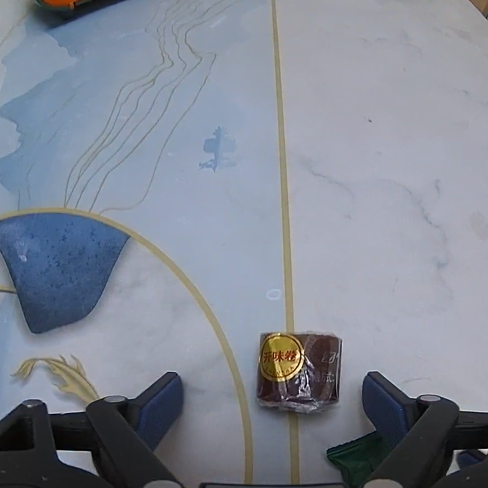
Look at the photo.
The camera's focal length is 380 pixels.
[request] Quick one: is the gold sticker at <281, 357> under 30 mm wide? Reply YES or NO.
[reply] YES
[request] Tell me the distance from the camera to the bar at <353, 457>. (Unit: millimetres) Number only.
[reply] 146
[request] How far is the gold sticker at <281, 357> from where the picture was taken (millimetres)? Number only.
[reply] 147
